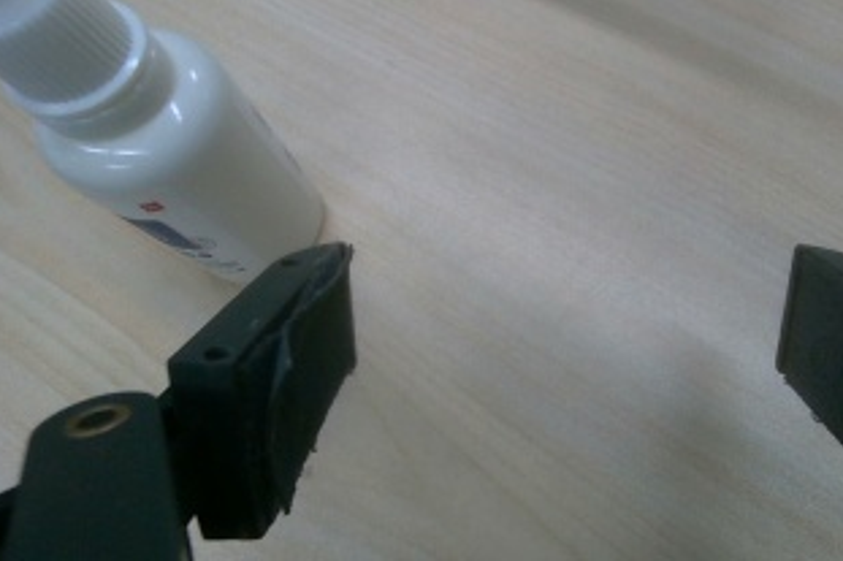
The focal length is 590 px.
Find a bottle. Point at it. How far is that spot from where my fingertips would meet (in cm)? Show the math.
Where the fingertips would meet: at (557, 269), depth ≈ 11.2 cm
Bottle: at (158, 142), depth ≈ 8.3 cm
Forward = object depth - fingertip depth = 8.3 - 11.2 = -2.9 cm
Right of the fingertips ≈ -5.9 cm
Down from the fingertips ≈ -2.0 cm
Distance = √(forward² + right² + down²) = √((-2.9)² + (-5.9)² + (-2.0)²) = 6.9 cm
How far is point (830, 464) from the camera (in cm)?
11.3
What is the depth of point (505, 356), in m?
0.124
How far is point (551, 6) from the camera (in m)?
0.156
